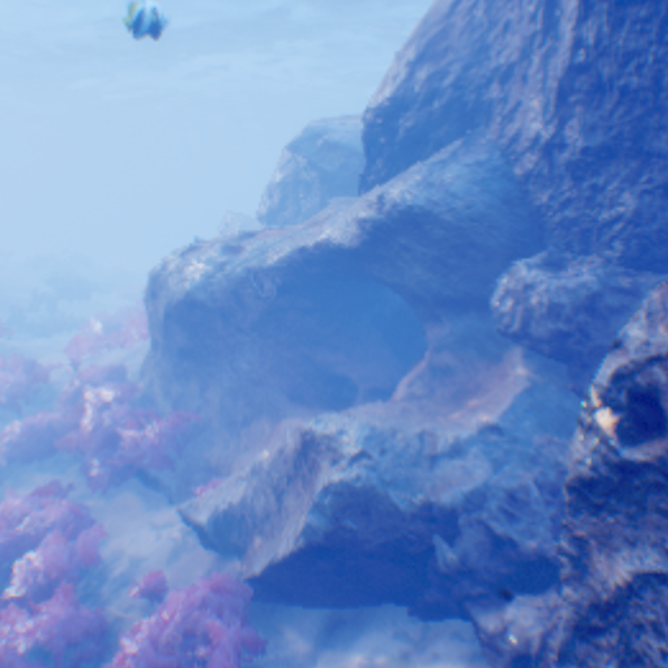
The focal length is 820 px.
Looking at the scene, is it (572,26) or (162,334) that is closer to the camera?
(572,26)

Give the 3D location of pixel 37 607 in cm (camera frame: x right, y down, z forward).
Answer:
(-338, 301, 958)

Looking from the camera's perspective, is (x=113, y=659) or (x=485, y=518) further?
(x=113, y=659)

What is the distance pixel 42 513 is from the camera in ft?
37.0

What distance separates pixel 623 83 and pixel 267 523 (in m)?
6.05

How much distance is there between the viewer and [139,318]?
18283 millimetres

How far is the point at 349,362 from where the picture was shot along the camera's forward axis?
41.5 ft

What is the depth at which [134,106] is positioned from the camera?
220 ft

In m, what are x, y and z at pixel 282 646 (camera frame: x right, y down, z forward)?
(-0.55, 3.05, 8.73)

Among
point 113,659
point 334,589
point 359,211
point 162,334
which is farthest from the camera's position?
point 162,334

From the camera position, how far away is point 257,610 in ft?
30.2

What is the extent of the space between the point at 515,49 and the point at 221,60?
1614 inches

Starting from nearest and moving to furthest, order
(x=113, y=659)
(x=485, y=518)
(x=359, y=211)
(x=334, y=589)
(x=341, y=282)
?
(x=485, y=518) → (x=113, y=659) → (x=334, y=589) → (x=359, y=211) → (x=341, y=282)

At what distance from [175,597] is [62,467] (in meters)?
5.26

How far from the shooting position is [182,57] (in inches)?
1825

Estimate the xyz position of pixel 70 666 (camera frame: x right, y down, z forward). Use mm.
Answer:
(-2725, 3320, 8787)

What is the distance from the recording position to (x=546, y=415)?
28.2 ft

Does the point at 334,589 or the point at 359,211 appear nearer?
the point at 334,589

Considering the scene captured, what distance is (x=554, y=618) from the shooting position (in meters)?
6.30

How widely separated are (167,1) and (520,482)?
1251 inches

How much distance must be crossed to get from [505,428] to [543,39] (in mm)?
4326

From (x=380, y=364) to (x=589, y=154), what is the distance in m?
5.17

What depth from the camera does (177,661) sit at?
8340mm
